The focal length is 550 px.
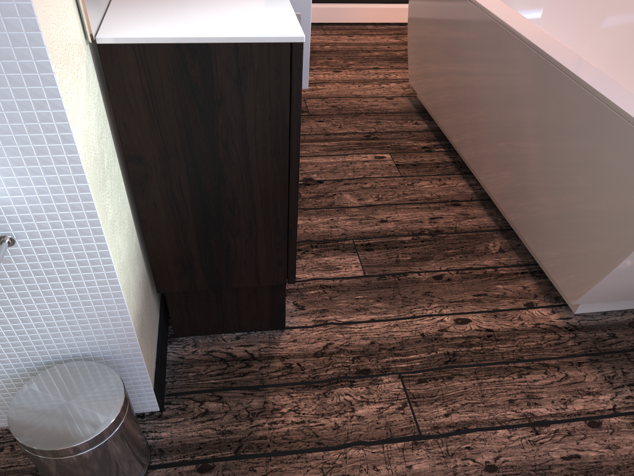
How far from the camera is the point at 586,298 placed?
1591mm

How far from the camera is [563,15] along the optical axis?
264 centimetres

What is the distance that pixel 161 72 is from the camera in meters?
1.02

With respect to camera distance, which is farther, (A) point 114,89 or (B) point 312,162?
(B) point 312,162

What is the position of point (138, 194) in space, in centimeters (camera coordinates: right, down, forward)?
(-39, -14, 120)

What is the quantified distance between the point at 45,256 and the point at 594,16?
8.19ft

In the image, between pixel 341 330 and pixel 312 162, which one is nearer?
pixel 341 330

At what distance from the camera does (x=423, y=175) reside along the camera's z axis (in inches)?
92.9

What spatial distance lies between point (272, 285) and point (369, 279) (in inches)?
17.5

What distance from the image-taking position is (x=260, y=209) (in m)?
1.28

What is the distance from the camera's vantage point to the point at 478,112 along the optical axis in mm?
2088

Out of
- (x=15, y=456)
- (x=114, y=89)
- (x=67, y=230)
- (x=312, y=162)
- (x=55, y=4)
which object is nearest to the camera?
(x=55, y=4)

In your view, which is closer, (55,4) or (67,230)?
(55,4)

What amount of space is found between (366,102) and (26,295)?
7.38 feet

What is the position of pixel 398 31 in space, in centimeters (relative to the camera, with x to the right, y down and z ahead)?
(58, -163, 391)

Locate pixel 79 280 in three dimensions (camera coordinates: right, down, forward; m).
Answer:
(-0.44, 0.04, 1.03)

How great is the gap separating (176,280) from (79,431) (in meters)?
0.47

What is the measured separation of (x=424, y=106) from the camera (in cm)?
285

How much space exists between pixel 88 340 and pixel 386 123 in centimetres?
197

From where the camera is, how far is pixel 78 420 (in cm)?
105

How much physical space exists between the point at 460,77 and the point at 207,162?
4.71 ft

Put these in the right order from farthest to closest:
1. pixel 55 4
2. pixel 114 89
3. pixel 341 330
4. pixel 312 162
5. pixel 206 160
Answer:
pixel 312 162 > pixel 341 330 > pixel 206 160 > pixel 114 89 > pixel 55 4

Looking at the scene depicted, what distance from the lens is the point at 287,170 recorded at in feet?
3.96
